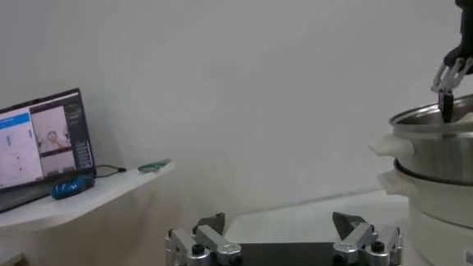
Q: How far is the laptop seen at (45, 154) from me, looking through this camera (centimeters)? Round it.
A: 77 centimeters
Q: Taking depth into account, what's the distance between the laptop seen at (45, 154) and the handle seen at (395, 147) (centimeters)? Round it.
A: 91 centimeters
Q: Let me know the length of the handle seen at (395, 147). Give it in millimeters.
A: 59 millimeters
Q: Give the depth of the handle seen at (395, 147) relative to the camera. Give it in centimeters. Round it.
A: 37 centimeters
